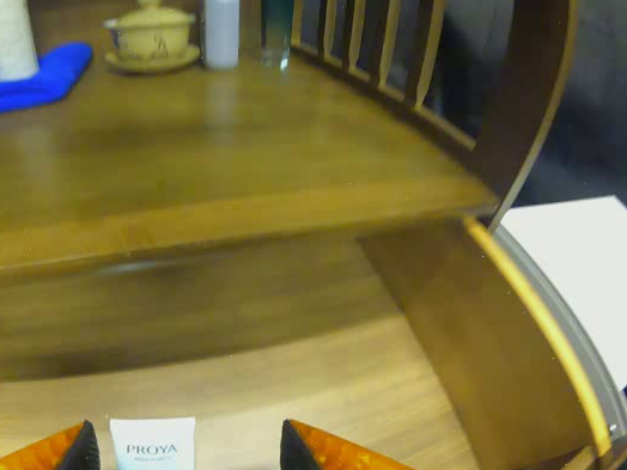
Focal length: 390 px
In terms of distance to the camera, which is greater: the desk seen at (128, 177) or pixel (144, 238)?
the desk seen at (128, 177)
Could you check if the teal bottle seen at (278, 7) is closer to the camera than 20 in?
yes
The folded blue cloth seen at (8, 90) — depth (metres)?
0.217 m
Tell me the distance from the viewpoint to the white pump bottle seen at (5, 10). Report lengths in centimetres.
19.9 cm
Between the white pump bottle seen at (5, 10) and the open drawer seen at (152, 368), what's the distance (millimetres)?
356 mm
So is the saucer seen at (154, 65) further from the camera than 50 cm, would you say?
no
